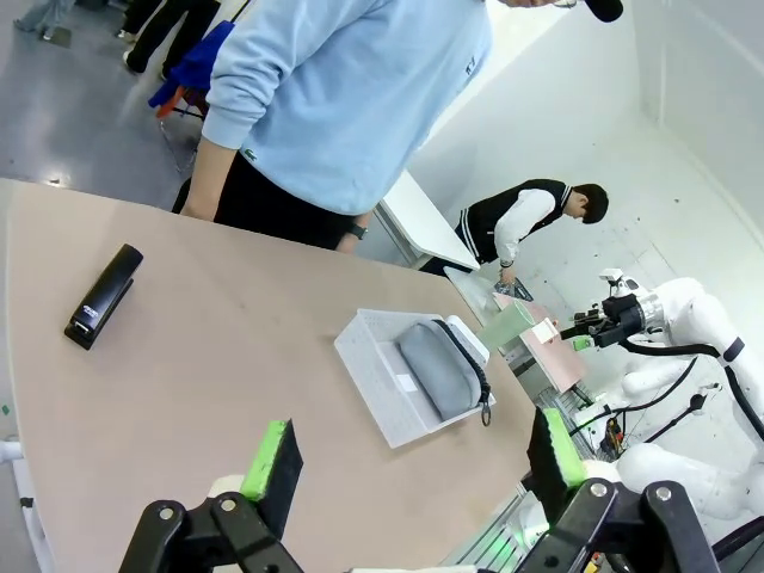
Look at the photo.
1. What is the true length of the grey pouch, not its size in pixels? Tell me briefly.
The actual length of the grey pouch is close to 18.7 centimeters.
